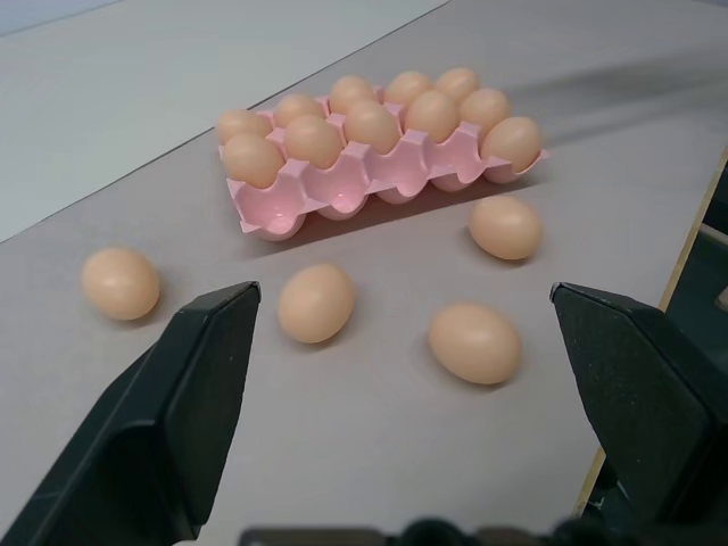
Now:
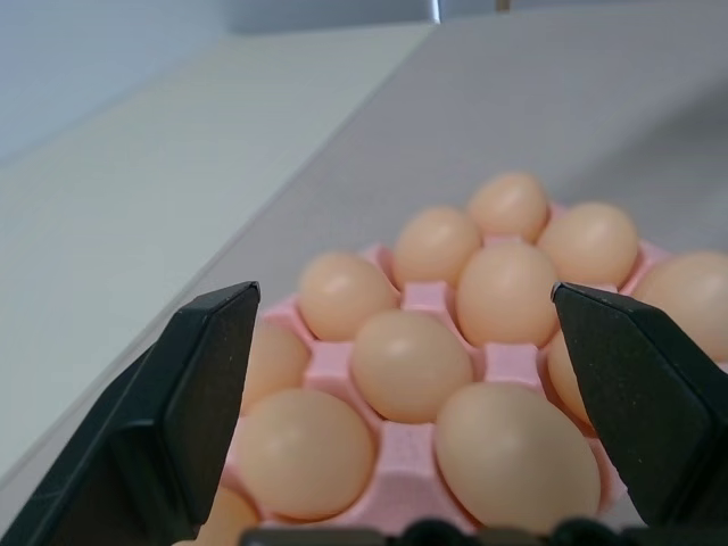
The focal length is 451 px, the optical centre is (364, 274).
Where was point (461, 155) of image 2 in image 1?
[459, 58]
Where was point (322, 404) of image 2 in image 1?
[326, 125]
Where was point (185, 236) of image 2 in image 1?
[263, 64]
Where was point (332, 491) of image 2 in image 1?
[321, 158]
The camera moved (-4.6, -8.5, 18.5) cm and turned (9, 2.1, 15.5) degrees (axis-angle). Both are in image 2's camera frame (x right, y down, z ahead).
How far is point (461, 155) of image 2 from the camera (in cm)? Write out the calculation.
Same point in image 1: (459, 58)
Lens distortion: small
Corrected for the turn = (459, 58) rotated by (-9, -2.1, -15.5) degrees = (389, 126)
Disparity in x = 389 - 461 = -72 px
Pixels from centre = 389 - 364 = 25 px
Depth = (focal length * move right - pixels from centre * move ahead) / disparity = (451 * (-4.6) - 25 * 18.5) / (-72) = (-2074.6 - 462.5) / (-72) = -2537.1 / (-72) = 35.2 cm
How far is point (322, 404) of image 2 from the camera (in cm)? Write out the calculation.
Same point in image 1: (326, 125)
Lens distortion: small
Corrected for the turn = (326, 125) rotated by (-9, -2.1, -15.5) degrees = (283, 216)
Disparity in y = 216 - 404 = -188 px
Pixels from centre = 216 - 274 = -58 px
Depth = (focal length * move down - pixels from centre * move ahead) / disparity = (451 * (-8.5) - (-58) * 18.5) / (-188) = (-3833.5 - (-1073)) / (-188) = -2760.5 / (-188) = 14.7 cm
